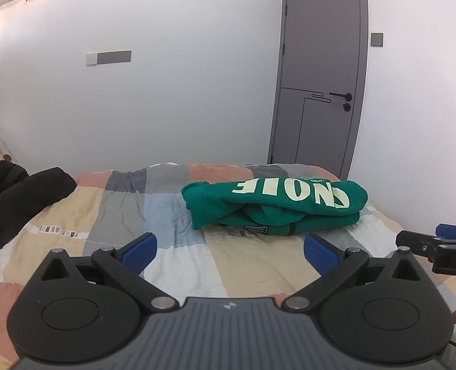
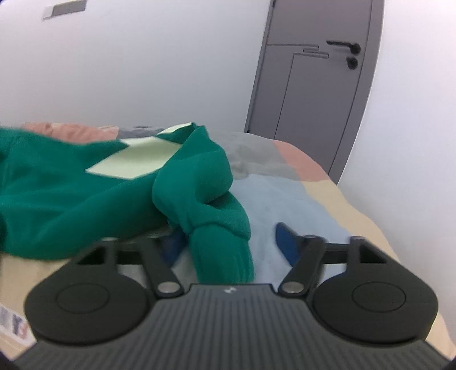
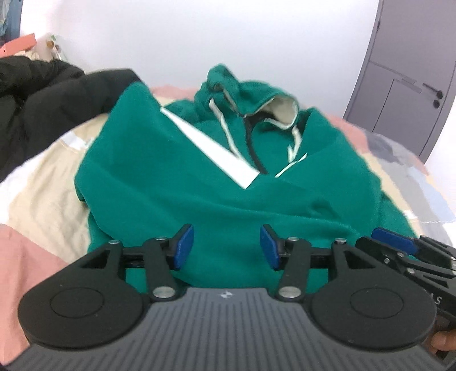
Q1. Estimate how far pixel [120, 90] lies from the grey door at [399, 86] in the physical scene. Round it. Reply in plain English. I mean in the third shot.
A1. In the real scene, the grey door at [399, 86] and pixel [120, 90] are separated by 65 inches, point to point.

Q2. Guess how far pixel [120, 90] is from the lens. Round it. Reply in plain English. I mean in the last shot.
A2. The camera's distance to pixel [120, 90] comes out to 15 inches.

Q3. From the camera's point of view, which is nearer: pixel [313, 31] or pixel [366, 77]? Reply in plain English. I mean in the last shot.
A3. Weighing pixel [313, 31] against pixel [366, 77] for camera distance, the nearer is pixel [313, 31].

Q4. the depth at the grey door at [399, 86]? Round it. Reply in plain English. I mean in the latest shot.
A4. The image puts the grey door at [399, 86] at a depth of 40 inches.

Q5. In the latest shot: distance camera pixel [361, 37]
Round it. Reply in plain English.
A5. The camera sees pixel [361, 37] at a depth of 45 inches.

